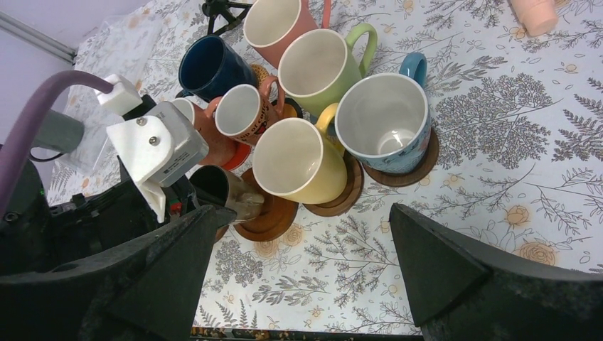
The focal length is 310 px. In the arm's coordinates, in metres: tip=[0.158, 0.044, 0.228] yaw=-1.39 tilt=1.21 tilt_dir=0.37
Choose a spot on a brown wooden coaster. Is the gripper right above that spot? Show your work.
Brown wooden coaster: pixel (395, 180)
Where the gripper would land: (396, 241)
Error right in the picture ~ 0.004 m
Error up in the picture ~ 0.068 m
Picture right, in the arm's axes = (cos(yaw), sin(yaw)) = (cos(-1.39), sin(-1.39)) = (0.180, -0.984)
Picture up, in the arm's axes = (-sin(yaw), cos(yaw)) = (0.984, 0.180)
Move = error right * picture right + error up * picture up = 0.004 * (0.180, -0.984) + 0.068 * (0.984, 0.180) = (0.068, 0.008) m
New position = tip + move = (0.158, 0.044) + (0.068, 0.008) = (0.226, 0.052) m
Length of the move = sqrt(0.068**2 + 0.008**2) = 0.068 m
Lined up (within 0.02 m)? 0.068 >= 0.02, so no
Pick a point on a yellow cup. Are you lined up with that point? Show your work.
Yellow cup: pixel (300, 173)
Where the gripper would land: (396, 241)
Error right in the picture ~ -0.106 m
Error up in the picture ~ 0.087 m
Picture right, in the arm's axes = (cos(yaw), sin(yaw)) = (cos(-1.39), sin(-1.39)) = (0.180, -0.984)
Picture up, in the arm's axes = (-sin(yaw), cos(yaw)) = (0.984, 0.180)
Move = error right * picture right + error up * picture up = -0.106 * (0.180, -0.984) + 0.087 * (0.984, 0.180) = (0.067, 0.120) m
New position = tip + move = (0.158, 0.044) + (0.067, 0.120) = (0.225, 0.164) m
Length of the move = sqrt(0.067**2 + 0.120**2) = 0.137 m
Lined up (within 0.02 m)? 0.137 >= 0.02, so no
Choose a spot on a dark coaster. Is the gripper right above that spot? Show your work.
Dark coaster: pixel (262, 229)
Where the gripper would land: (396, 241)
Error right in the picture ~ -0.173 m
Error up in the picture ~ 0.022 m
Picture right, in the arm's axes = (cos(yaw), sin(yaw)) = (cos(-1.39), sin(-1.39)) = (0.180, -0.984)
Picture up, in the arm's axes = (-sin(yaw), cos(yaw)) = (0.984, 0.180)
Move = error right * picture right + error up * picture up = -0.173 * (0.180, -0.984) + 0.022 * (0.984, 0.180) = (-0.009, 0.174) m
New position = tip + move = (0.158, 0.044) + (-0.009, 0.174) = (0.149, 0.218) m
Length of the move = sqrt((-0.009)**2 + 0.174**2) = 0.174 m
Lined up (within 0.02 m)? 0.174 >= 0.02, so no
